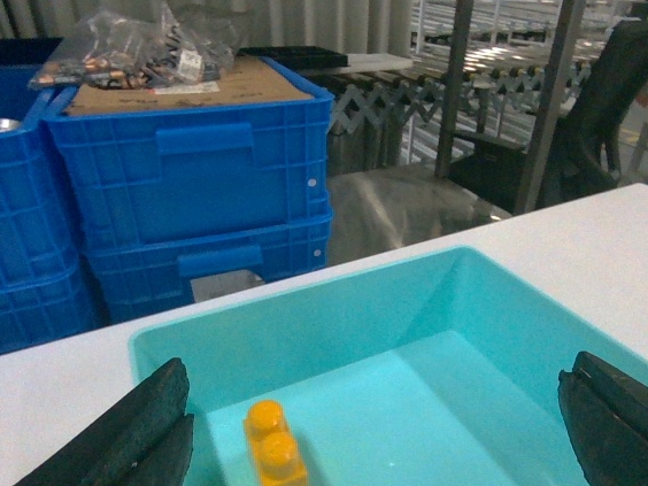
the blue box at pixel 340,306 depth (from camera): 0.416 m
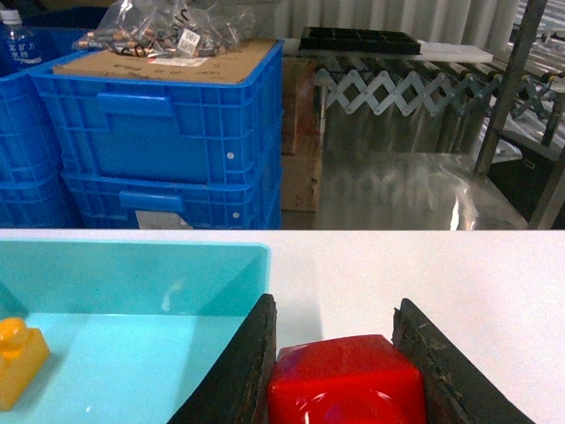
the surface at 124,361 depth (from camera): 0.399 m
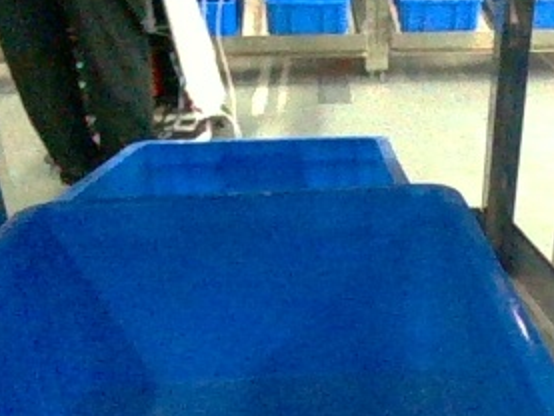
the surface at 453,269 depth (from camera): 0.555 m
